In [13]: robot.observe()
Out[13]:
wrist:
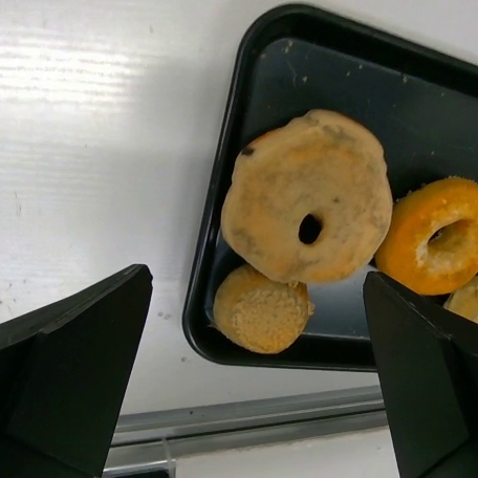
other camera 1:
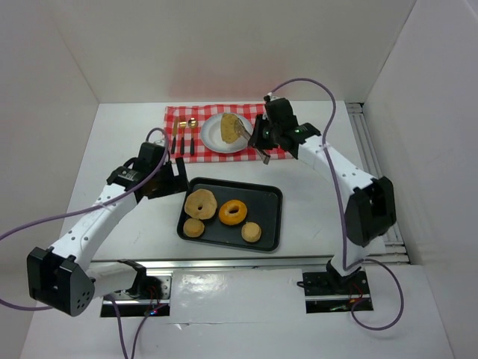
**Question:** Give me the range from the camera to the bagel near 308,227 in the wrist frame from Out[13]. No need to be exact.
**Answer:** around 0.26 m

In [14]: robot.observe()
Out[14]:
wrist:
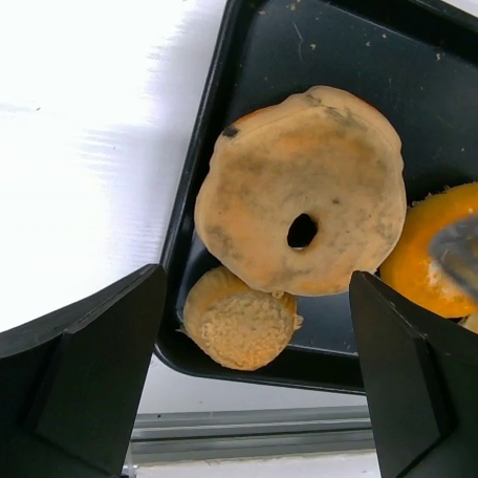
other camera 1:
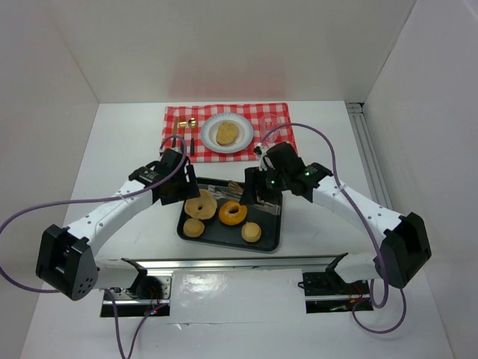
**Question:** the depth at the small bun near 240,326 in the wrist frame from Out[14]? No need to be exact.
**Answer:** around 0.23 m

